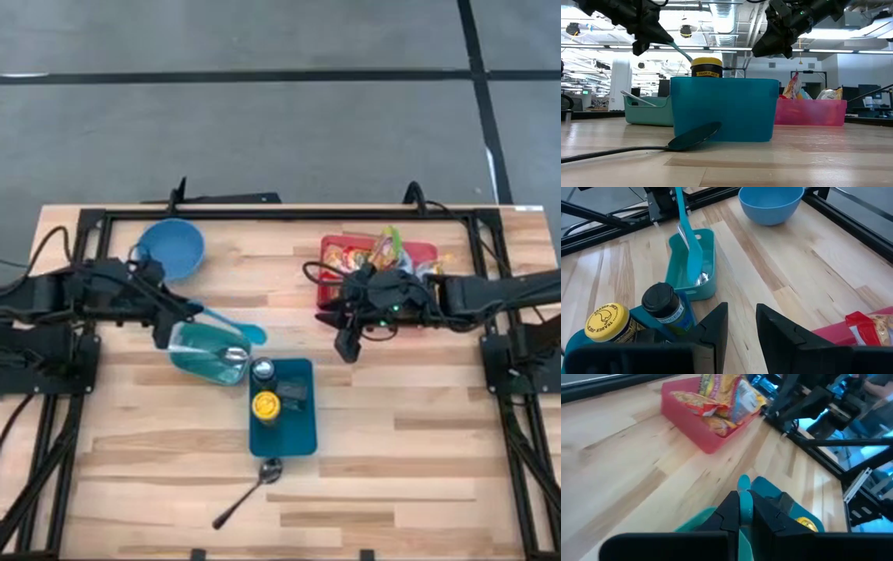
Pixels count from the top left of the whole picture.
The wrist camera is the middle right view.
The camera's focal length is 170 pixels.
Is the spot at pixel (656, 265) further back in the scene than the spot at pixel (832, 276)? yes
What is the range offset of the light teal bin located at (676, 244) behind the spot at pixel (607, 338), in inches? about 7.0 inches
Estimate how far from the lens the spot at pixel (716, 236) is. In inches, please. about 17.3 inches
How much farther off is the spot at pixel (646, 224) than the spot at pixel (849, 237), in inches? about 6.0 inches
How far into the scene is the spot at pixel (800, 251), counting from the camera, in inches? about 14.4 inches
Distance between the spot at pixel (832, 276) and the light teal bin located at (676, 244) please
In inches, please. about 12.9 inches
